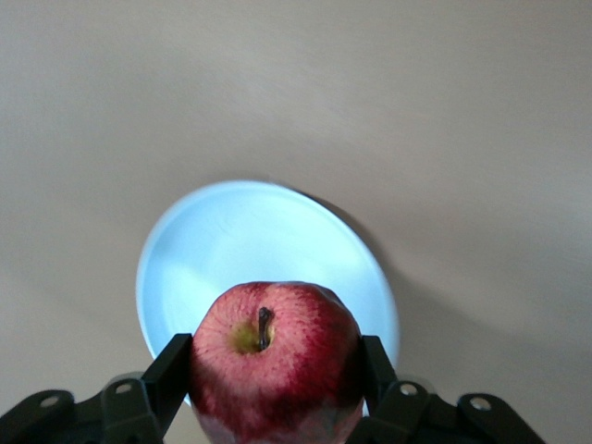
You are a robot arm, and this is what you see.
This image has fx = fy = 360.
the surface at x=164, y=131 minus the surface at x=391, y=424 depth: 19.3 cm
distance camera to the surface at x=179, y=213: 26.9 cm
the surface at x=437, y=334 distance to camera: 24.6 cm
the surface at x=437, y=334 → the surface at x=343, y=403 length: 14.9 cm
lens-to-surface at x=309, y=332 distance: 12.7 cm
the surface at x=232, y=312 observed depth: 14.1 cm
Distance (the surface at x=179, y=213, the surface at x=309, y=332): 17.6 cm
